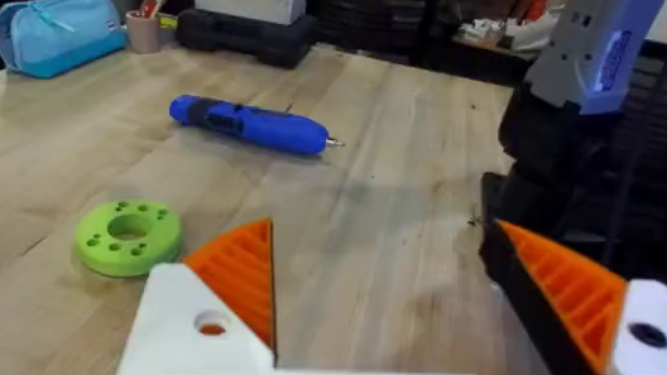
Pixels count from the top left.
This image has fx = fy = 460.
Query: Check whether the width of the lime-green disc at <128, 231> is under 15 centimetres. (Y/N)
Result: Y
